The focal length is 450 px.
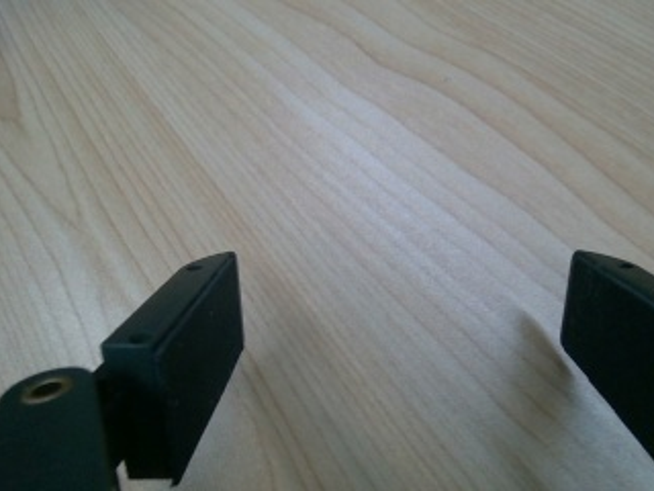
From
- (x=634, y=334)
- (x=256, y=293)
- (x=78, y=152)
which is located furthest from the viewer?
(x=78, y=152)

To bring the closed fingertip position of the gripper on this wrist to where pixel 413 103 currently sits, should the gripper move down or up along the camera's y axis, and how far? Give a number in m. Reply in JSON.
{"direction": "up", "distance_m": 0.053}

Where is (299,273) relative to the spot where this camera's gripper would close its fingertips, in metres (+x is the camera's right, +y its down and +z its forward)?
(-0.025, 0.001, 0.008)

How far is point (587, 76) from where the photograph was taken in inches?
5.60

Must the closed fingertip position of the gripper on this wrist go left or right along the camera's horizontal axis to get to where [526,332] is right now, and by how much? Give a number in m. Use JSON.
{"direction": "right", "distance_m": 0.031}

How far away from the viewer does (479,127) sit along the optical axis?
13.6cm

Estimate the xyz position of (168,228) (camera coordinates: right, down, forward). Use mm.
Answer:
(-44, -5, 129)

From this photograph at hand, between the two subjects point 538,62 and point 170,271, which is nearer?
point 170,271

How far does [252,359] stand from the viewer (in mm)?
110

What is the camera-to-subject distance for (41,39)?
172 millimetres

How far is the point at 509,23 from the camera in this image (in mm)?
158

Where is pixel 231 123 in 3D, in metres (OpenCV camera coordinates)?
(-0.030, -0.039, 0.145)

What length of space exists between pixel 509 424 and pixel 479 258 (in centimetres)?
4.2

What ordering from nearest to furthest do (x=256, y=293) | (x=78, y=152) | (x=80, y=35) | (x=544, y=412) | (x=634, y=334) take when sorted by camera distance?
1. (x=634, y=334)
2. (x=544, y=412)
3. (x=256, y=293)
4. (x=78, y=152)
5. (x=80, y=35)

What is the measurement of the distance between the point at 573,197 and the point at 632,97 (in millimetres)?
48

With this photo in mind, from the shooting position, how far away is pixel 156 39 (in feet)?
0.549

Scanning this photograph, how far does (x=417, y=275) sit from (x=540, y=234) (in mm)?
36

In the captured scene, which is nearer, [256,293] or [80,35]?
[256,293]

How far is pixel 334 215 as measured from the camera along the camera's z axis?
12.6 cm

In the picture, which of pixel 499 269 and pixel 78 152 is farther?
pixel 78 152

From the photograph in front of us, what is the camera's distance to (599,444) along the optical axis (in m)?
0.093

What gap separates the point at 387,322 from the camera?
0.111 meters

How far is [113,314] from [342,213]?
6.5 cm

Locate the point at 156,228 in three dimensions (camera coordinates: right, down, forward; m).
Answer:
(-0.048, -0.005, 0.130)

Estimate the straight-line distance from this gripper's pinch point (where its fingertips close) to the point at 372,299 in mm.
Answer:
10

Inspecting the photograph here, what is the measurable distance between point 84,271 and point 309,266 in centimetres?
6.1

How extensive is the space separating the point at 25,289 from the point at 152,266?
1.32 inches
